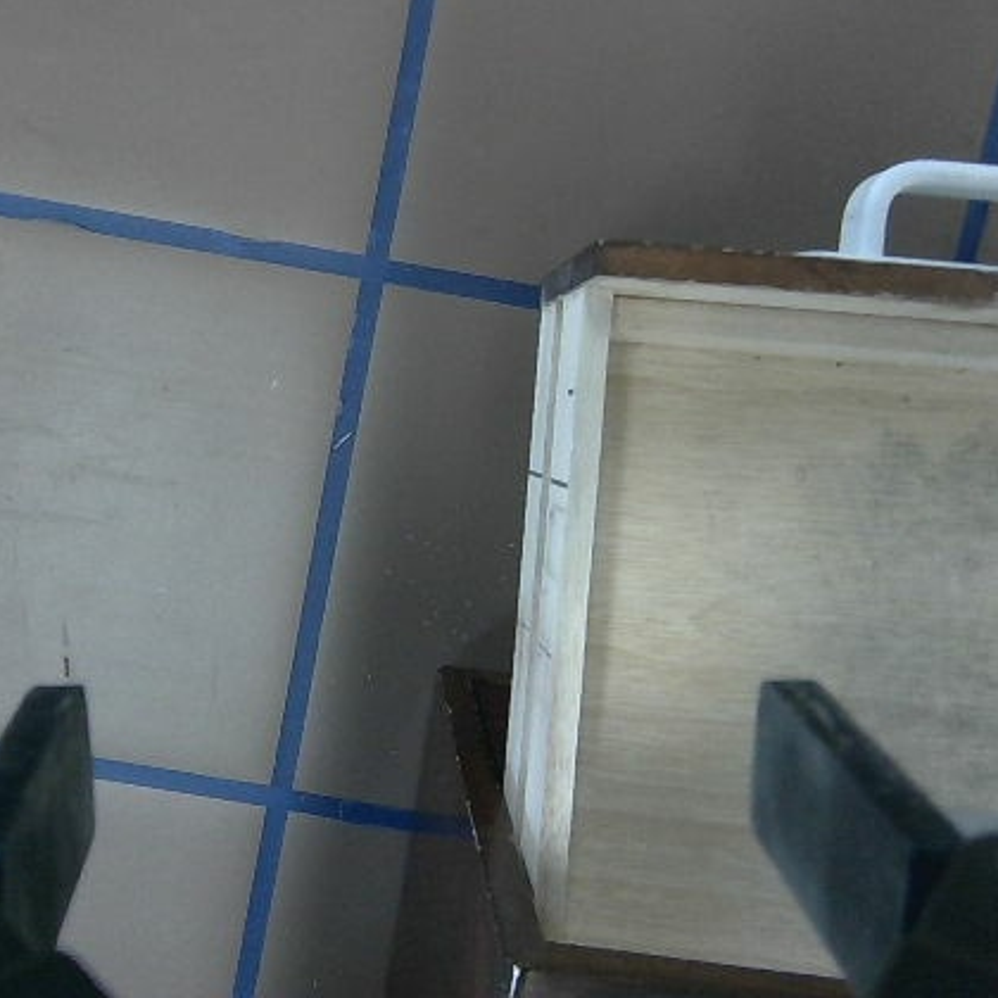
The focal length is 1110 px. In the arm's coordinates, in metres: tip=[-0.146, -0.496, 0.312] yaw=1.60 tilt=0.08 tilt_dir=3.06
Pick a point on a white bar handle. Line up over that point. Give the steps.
White bar handle: pixel (927, 177)
Where the gripper would land: (380, 421)
Gap right in the picture ~ 0.177 m
Gap up in the picture ~ 0.089 m
Picture right, in the arm's axes = (cos(yaw), sin(yaw)) = (cos(1.60), sin(1.60)) = (-0.029, 1.000)
Picture up, in the arm's axes = (-sin(yaw), cos(yaw)) = (-1.000, -0.029)
Move = gap right * picture right + gap up * picture up = 0.177 * (-0.029, 1.000) + 0.089 * (-1.000, -0.029) = (-0.094, 0.174) m
Target = tip + move = (-0.146, -0.496) + (-0.094, 0.174) = (-0.240, -0.322) m
Length of the move = sqrt((-0.094)**2 + 0.174**2) = 0.198 m
Lined up to begin with (within 0.02 m)? 0.198 >= 0.02, so no
